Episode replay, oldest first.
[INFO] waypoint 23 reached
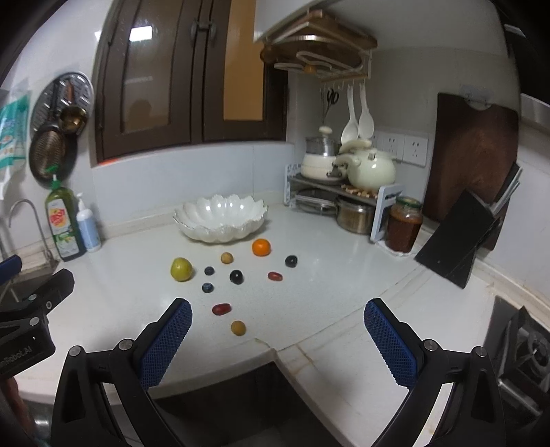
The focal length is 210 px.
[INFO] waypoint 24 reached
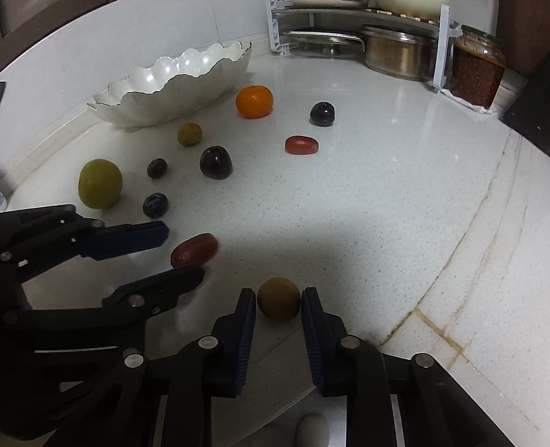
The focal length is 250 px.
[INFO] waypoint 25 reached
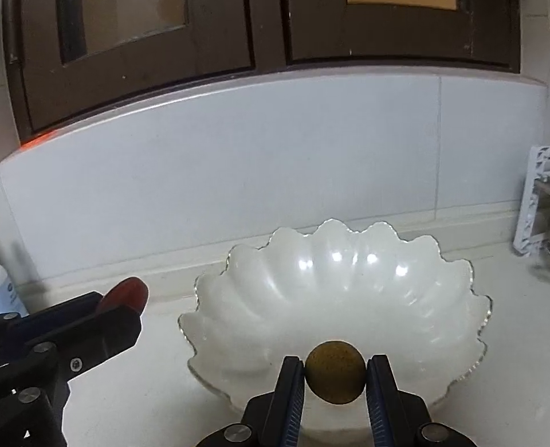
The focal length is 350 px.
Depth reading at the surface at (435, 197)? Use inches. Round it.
17 in.
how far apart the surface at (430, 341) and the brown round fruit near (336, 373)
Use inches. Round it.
9 in.
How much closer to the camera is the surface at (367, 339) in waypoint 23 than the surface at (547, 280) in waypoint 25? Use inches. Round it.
3 in.
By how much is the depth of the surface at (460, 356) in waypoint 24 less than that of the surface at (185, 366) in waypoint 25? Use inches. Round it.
10 in.
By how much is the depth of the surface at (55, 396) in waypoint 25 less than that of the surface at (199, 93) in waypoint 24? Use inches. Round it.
8 in.
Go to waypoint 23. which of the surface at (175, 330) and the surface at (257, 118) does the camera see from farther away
The surface at (257, 118).
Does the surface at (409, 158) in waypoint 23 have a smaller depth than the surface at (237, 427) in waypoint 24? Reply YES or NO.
NO.
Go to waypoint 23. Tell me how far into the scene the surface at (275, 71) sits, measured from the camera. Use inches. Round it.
27 in.
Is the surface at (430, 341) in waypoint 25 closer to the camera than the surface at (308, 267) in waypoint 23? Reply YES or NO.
YES.
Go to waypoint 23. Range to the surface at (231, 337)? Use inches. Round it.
11 in.
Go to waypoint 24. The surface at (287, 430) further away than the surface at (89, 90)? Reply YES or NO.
NO.
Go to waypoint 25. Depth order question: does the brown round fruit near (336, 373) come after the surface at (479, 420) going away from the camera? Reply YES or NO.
NO.
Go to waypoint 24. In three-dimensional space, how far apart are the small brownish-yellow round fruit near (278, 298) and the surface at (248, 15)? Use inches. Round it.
26 in.
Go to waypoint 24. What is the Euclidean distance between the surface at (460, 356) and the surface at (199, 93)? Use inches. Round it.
14 in.
